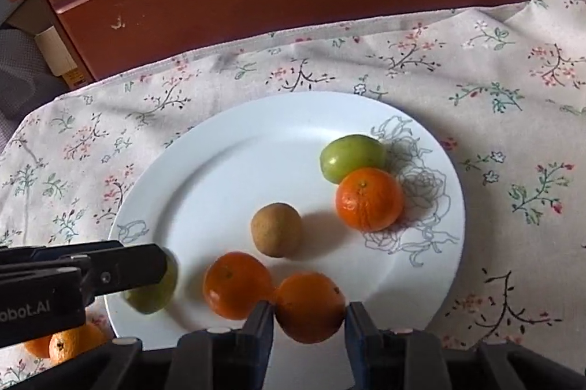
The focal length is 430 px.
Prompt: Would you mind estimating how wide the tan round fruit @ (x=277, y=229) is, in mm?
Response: about 27mm

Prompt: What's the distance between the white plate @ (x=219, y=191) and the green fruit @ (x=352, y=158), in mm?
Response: about 89mm

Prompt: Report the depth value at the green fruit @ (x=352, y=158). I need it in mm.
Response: about 224mm

